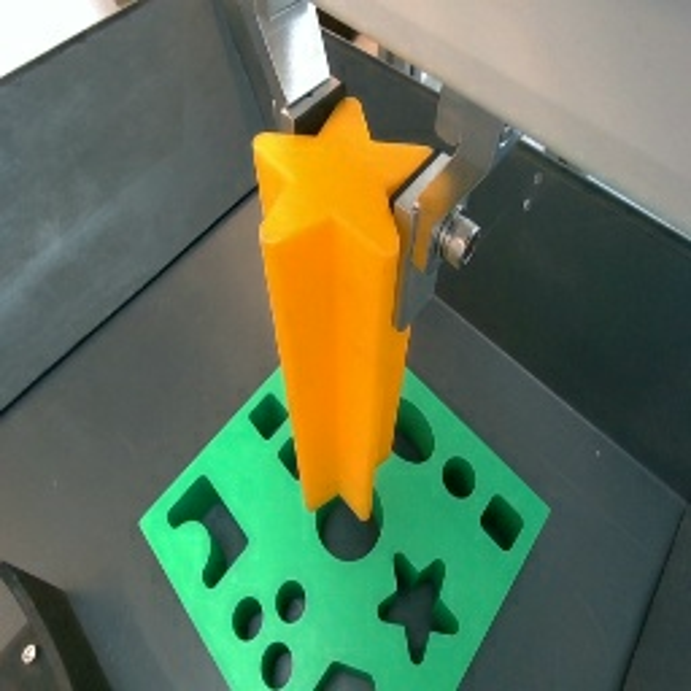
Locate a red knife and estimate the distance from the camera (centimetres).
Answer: This photo doesn't show any red knife.
Does pixel [354, 641] or pixel [203, 314] sit farther from the camera?
Answer: Pixel [203, 314] is farther.
How far back from the lens is the star at pixel [338, 295]? [centimetres]
Answer: 13.0 cm, roughly.
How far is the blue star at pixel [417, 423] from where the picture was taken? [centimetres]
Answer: This image doesn't seem to have a blue star in it.
